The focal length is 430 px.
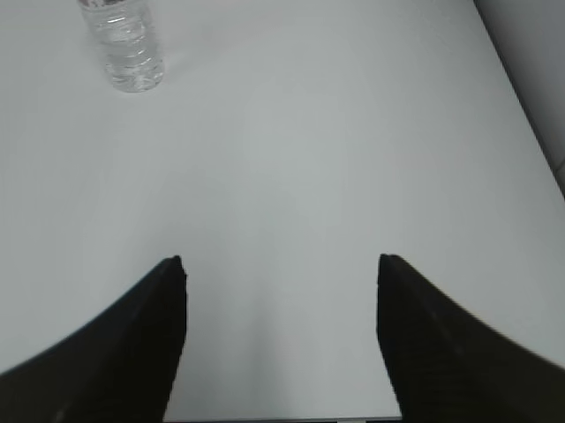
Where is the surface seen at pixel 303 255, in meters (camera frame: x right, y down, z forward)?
(0.016, 0.052, 0.372)

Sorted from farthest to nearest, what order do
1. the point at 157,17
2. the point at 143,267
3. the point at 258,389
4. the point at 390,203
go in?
the point at 157,17
the point at 390,203
the point at 143,267
the point at 258,389

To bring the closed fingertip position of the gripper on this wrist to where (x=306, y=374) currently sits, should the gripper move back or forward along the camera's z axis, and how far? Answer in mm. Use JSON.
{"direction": "forward", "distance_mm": 197}

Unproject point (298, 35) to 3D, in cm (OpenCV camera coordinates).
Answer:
(1.8, -20.0, 54.3)

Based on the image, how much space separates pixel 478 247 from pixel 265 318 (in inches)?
7.70

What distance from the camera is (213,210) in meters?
0.395

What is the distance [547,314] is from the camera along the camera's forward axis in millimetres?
349

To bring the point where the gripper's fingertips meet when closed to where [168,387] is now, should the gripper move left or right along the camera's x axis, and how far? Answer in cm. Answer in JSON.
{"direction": "left", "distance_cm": 2.7}

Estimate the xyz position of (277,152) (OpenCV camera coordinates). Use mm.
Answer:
(-7, -44, 436)

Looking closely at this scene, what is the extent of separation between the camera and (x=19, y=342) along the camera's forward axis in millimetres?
325

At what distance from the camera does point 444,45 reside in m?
0.540

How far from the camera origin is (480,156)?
439 mm

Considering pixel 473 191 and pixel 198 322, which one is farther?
pixel 473 191

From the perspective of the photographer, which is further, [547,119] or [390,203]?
[547,119]

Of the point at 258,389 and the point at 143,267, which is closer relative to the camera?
the point at 258,389

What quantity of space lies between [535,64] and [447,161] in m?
0.172

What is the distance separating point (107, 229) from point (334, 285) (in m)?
0.202

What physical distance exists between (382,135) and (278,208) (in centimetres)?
14.2

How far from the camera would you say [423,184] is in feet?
1.370

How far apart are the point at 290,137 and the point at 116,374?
1.263ft

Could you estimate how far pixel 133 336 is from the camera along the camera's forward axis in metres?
0.084

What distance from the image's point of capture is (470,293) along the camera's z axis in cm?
35.7

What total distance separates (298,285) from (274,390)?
81mm

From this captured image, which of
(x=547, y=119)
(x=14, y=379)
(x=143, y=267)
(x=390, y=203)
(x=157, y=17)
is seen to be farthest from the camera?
(x=157, y=17)

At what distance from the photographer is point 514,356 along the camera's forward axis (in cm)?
7.2

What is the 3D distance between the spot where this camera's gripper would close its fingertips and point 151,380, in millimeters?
41

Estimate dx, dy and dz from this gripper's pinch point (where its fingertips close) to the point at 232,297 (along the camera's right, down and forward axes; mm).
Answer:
(-41, 57, 228)
